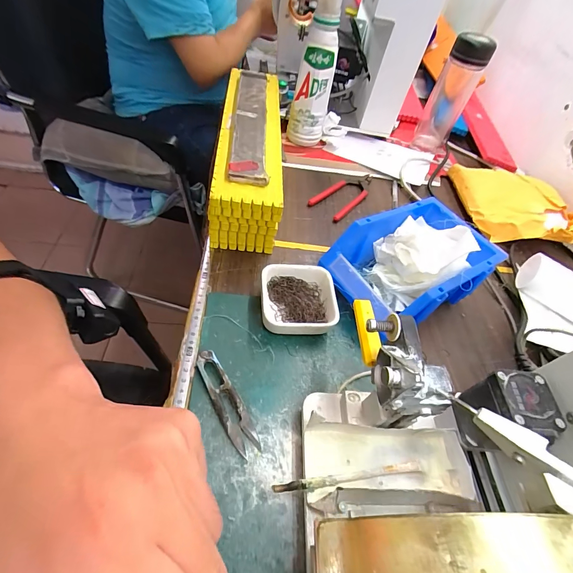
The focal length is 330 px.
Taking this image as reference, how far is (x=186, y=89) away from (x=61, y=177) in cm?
37.4

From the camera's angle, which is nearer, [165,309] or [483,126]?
[483,126]

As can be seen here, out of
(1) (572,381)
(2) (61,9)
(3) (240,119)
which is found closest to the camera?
(1) (572,381)

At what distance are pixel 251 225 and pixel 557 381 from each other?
0.316 m

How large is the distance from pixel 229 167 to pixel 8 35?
3.873ft

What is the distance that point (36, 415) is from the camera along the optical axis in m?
0.154

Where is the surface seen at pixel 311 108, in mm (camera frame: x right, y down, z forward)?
(42, -299, 547)

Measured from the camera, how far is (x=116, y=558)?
0.106 metres

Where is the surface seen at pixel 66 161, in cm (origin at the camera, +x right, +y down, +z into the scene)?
(-49.1, -28.0, 72.9)

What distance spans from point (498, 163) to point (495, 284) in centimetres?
35.1

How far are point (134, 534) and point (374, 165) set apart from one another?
61.8 cm

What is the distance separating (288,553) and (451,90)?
729 mm

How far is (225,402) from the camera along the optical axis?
299 millimetres

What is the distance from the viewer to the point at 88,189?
0.758 metres

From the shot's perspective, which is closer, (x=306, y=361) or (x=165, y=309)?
(x=306, y=361)

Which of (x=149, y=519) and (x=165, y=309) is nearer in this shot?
(x=149, y=519)

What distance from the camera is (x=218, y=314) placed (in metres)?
0.355

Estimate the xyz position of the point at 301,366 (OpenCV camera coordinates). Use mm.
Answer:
(15, 83, 337)

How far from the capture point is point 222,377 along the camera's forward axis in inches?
12.04

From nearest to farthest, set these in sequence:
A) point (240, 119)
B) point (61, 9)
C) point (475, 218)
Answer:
point (240, 119), point (475, 218), point (61, 9)

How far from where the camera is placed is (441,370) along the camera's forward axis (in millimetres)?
215

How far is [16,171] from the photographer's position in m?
1.370

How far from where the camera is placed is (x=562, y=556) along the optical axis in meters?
0.101
